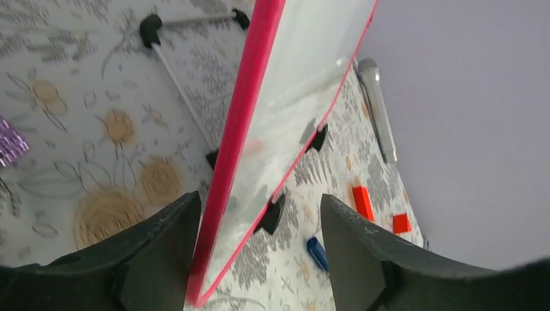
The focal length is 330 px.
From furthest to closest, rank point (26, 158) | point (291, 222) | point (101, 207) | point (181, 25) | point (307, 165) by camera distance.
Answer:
1. point (307, 165)
2. point (291, 222)
3. point (181, 25)
4. point (101, 207)
5. point (26, 158)

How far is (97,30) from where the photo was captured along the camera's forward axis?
187 millimetres

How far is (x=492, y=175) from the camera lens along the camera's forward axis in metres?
0.742

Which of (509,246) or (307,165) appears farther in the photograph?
(509,246)

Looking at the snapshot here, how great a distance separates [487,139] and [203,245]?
78.5cm

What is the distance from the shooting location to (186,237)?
0.384ft

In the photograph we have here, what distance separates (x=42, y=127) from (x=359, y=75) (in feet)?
2.213

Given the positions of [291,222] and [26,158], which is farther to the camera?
[291,222]

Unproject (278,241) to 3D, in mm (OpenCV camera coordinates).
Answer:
(3, 73, 277)

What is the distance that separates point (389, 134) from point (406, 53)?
20.7cm

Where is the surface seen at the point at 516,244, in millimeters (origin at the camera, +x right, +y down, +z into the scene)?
(547, 202, 754)

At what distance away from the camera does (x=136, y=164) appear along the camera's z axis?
181 millimetres

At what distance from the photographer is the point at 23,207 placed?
0.128 metres

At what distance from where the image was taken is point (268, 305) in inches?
9.44

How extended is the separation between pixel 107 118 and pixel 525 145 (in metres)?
0.816

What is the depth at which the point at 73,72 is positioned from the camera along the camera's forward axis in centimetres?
16.6

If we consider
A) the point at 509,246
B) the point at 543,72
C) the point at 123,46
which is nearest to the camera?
the point at 123,46

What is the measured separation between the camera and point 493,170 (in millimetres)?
739

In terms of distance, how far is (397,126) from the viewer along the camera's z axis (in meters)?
0.801

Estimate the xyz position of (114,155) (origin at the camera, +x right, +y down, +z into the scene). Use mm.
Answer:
(-86, 0, 171)

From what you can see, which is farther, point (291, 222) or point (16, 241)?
point (291, 222)

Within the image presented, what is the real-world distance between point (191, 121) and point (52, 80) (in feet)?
0.299

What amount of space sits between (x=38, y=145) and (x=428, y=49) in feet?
2.567
